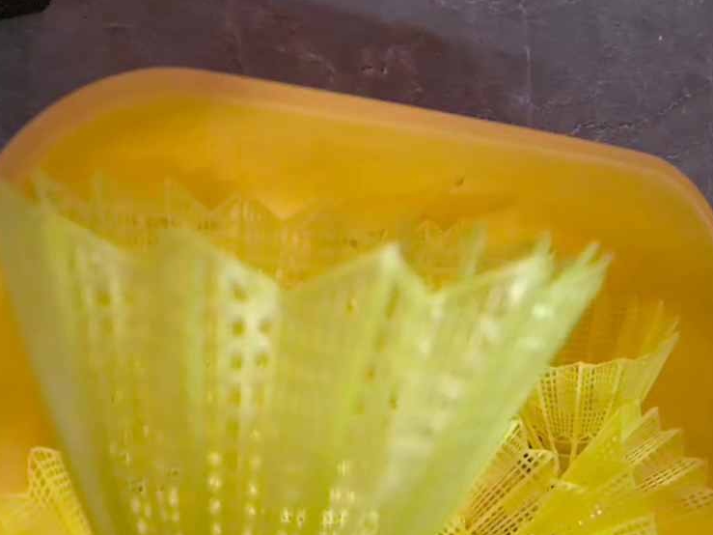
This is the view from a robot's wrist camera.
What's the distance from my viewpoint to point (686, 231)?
Approx. 241 millimetres.
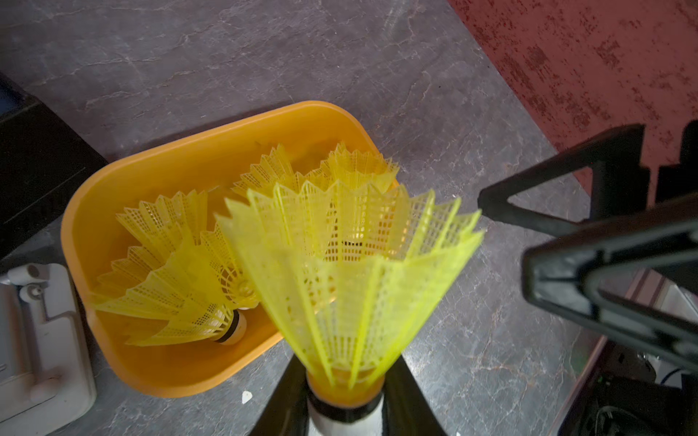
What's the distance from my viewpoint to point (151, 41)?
Approx. 284 millimetres.
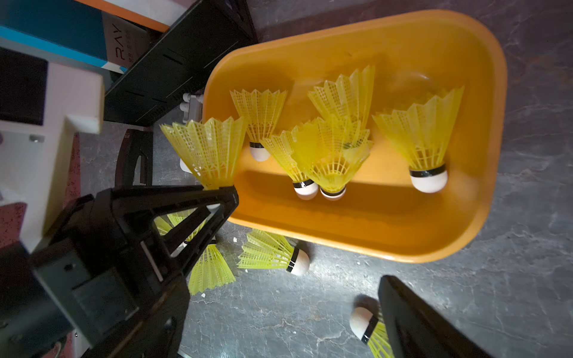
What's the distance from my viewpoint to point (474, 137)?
Approx. 136 millimetres.
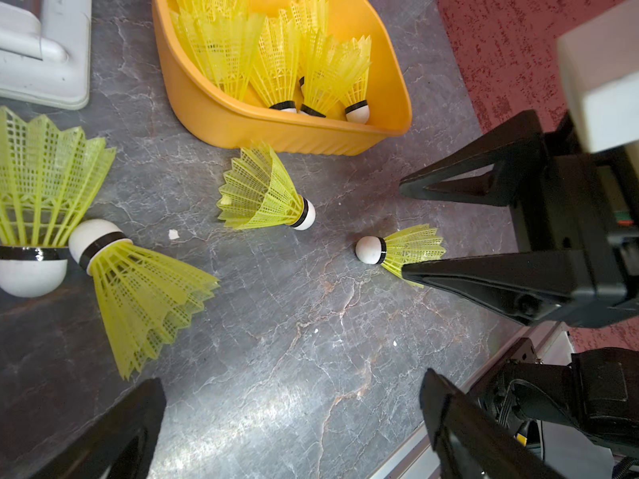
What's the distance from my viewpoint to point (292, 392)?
Approx. 208 millimetres.
